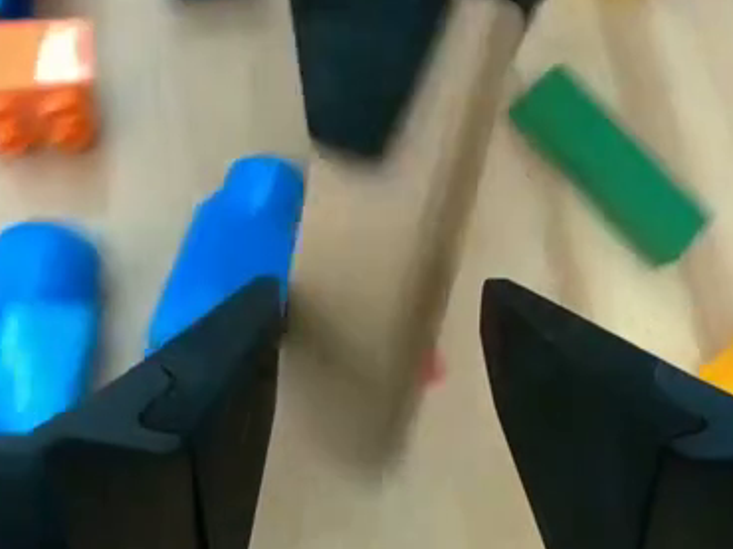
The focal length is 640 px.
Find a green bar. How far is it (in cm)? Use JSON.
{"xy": [607, 163], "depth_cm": 21.5}
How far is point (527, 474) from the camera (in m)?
0.09
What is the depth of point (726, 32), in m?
0.27
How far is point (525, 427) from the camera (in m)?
0.09
